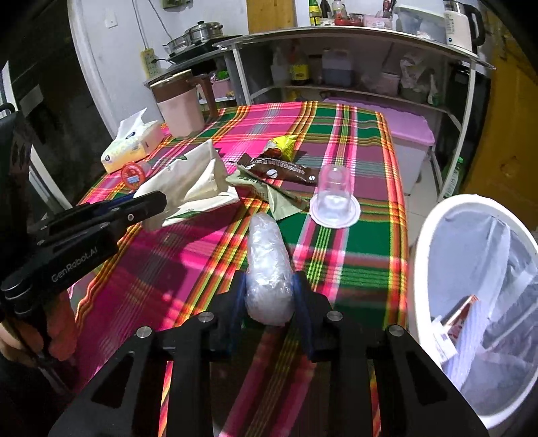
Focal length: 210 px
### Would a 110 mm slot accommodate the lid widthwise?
Yes

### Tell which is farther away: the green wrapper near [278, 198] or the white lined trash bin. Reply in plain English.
Measured from the camera, the farther of the green wrapper near [278, 198] and the white lined trash bin is the green wrapper.

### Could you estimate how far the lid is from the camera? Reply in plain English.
Relative to the camera, the lid sits at a depth of 187 mm.

